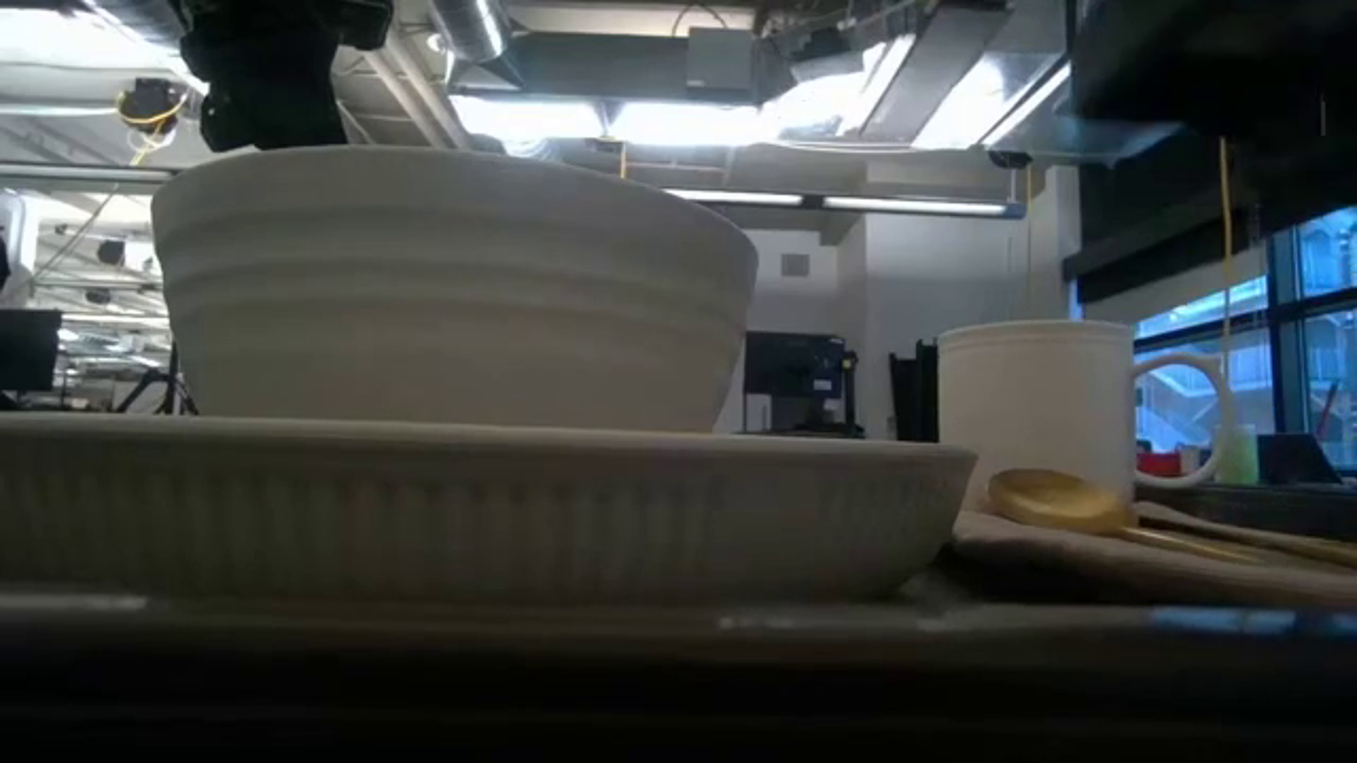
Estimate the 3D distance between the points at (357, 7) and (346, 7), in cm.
0.6
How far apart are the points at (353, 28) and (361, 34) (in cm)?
0.8
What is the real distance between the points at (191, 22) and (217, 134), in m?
0.079
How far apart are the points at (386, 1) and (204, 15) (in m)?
0.092
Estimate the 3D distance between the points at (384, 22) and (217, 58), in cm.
9.3
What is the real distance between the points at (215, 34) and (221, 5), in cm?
7.4
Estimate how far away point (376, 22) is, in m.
0.412
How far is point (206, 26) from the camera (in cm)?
34.8
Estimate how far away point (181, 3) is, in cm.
34.6
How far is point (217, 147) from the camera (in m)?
0.420
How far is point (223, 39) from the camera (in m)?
0.371
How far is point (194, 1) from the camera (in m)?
0.336
